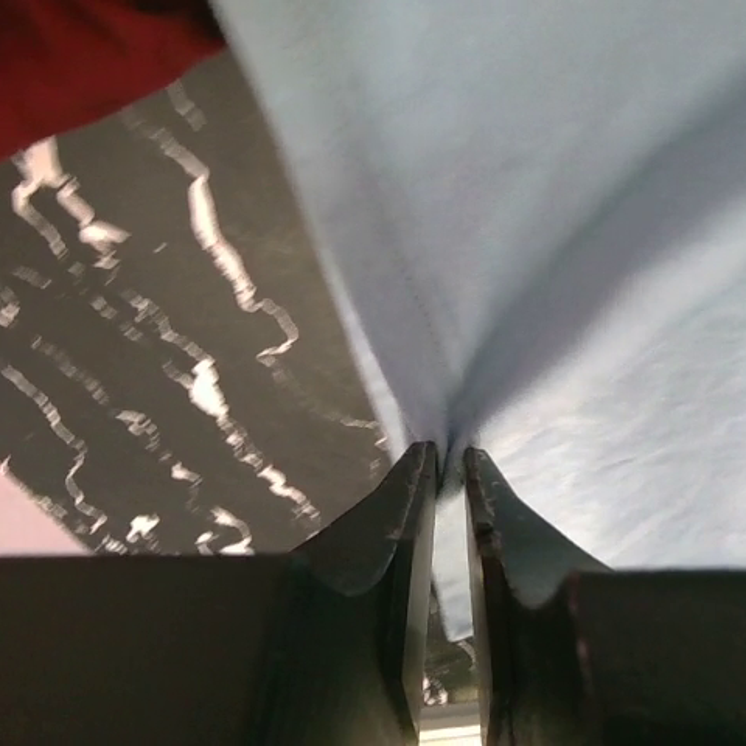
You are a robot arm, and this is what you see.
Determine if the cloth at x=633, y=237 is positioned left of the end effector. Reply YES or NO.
NO
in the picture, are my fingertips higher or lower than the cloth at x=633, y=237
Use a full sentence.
In the picture, the fingertips appear lower than the cloth at x=633, y=237.
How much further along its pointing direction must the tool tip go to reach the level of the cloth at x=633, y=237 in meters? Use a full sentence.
Ignoring sideways offset, the cloth at x=633, y=237 is ahead of the fingertips along the approach axis by 0.083 m.
